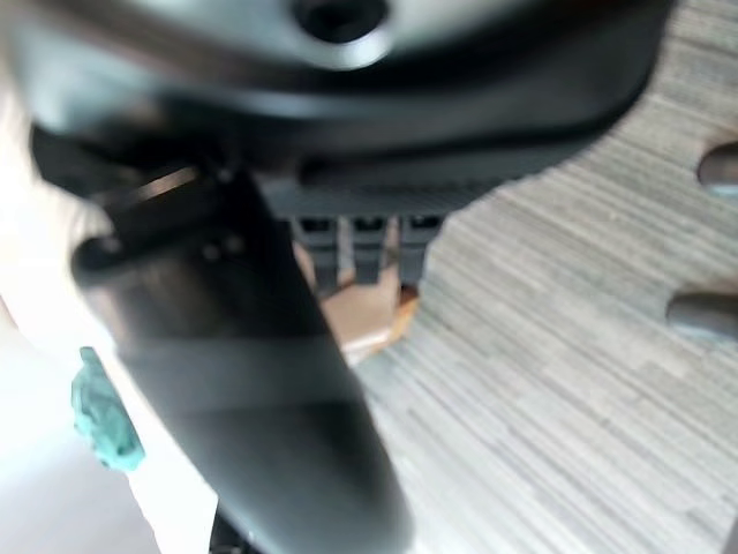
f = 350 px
Operator: Can you tell how far the surface at (683, 446) is from the camera (cm)?
Robot: ~61.6 centimetres.
Operator: Can you tell how far the surface at (288, 294) is from the camera (cm)?
Robot: ~7.1 centimetres.
Operator: Can you tell how far the surface at (206, 271) is from the camera (cm)?
Robot: ~6.1 centimetres.
Operator: Can you tell how far the surface at (358, 241) is from the camera (cm)?
Robot: ~14.3 centimetres.
Operator: Can you tell how far the surface at (517, 290) is from the camera (cm)?
Robot: ~74.0 centimetres.
